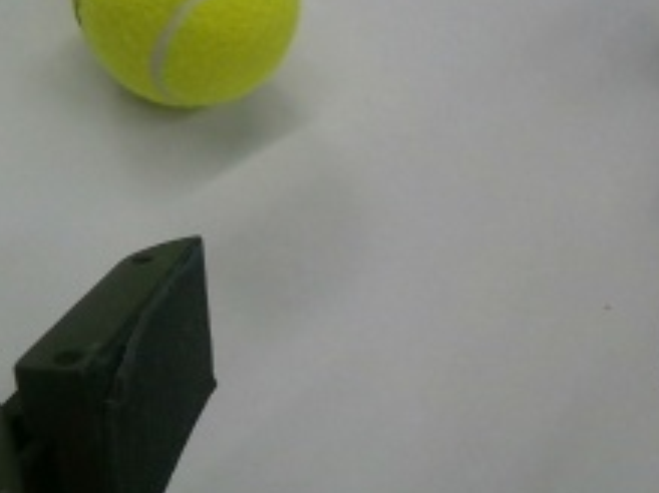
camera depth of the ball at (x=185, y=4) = 17.2 centimetres.
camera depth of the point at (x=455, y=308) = 21.5 centimetres.
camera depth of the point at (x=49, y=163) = 20.0 centimetres.
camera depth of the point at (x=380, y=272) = 21.4 centimetres.
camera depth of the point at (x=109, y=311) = 7.9 centimetres.
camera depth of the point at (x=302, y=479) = 17.6 centimetres.
